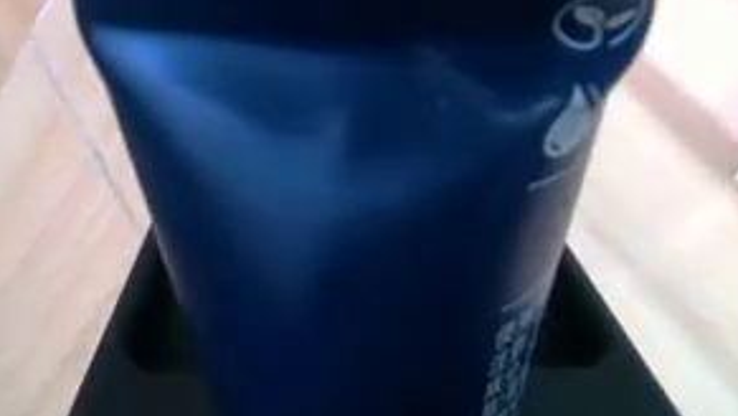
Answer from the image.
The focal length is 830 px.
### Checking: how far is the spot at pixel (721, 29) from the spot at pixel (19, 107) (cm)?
54.8 centimetres

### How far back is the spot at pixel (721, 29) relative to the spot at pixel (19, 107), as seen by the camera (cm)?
20.4 centimetres

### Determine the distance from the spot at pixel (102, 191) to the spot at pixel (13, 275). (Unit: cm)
12.4 centimetres

